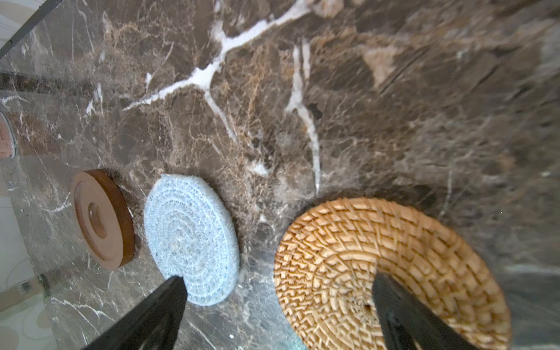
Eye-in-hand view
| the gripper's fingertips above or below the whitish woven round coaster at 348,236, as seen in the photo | below |
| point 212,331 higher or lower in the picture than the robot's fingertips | lower |
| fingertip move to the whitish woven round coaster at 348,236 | 3.4 cm to the right, then 1.8 cm up, then 1.2 cm forward |
